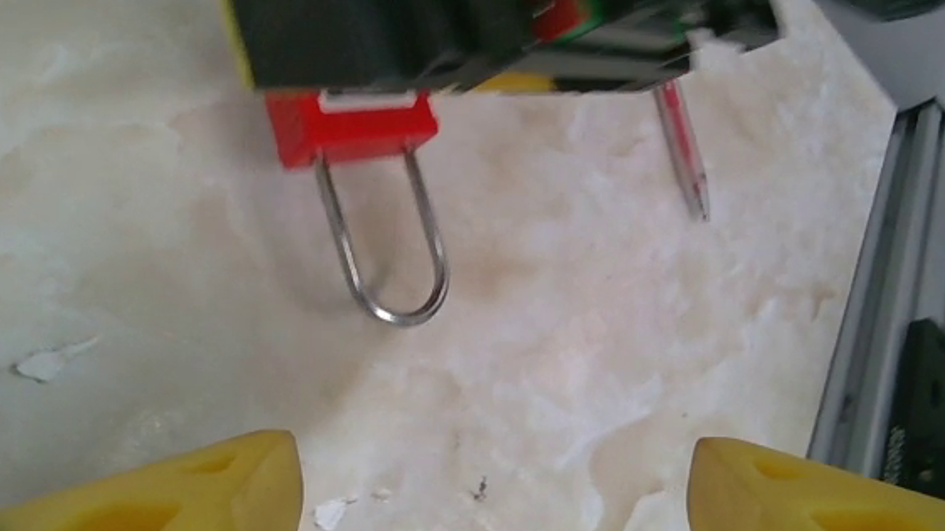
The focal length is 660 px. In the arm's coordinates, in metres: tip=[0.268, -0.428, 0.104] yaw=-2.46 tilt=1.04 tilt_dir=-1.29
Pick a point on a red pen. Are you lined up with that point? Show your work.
Red pen: pixel (686, 158)
Spot straight below the gripper: (296, 502)
Gap right in the image ≈ 0.149 m
Gap up in the image ≈ 0.144 m
Image right, in the arm's axes = (cos(yaw), sin(yaw)) = (cos(-2.46), sin(-2.46)) = (-0.777, -0.630)
Image up, in the arm's axes = (-sin(yaw), cos(yaw)) = (0.630, -0.777)
Move = gap right × image right + gap up × image up = 0.149 × (-0.777, -0.630) + 0.144 × (0.630, -0.777) = (-0.025, -0.206) m
New position = tip + move = (0.268, -0.428) + (-0.025, -0.206) = (0.243, -0.634) m
Distance to move = √((-0.025)² + (-0.206)²) = 0.208 m
Lined up (within 0.02 m)? 0.208 ≥ 0.02, so no
